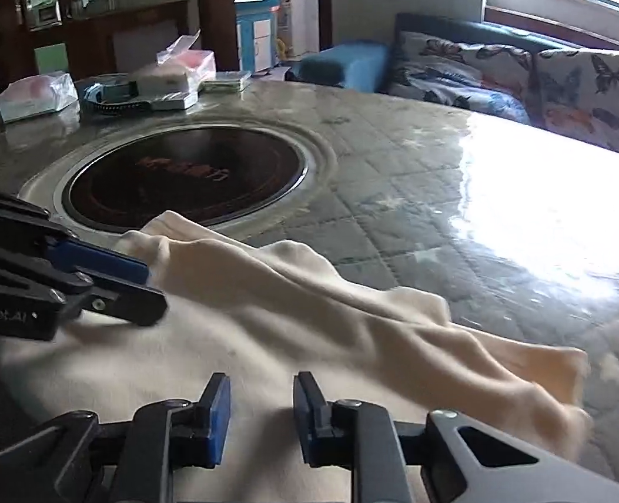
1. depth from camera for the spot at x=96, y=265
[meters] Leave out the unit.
0.192
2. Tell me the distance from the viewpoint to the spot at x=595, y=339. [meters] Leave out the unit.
0.222
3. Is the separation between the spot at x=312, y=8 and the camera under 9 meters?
Yes
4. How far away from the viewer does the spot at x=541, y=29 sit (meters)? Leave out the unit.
1.828
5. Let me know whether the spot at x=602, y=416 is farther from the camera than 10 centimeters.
Yes
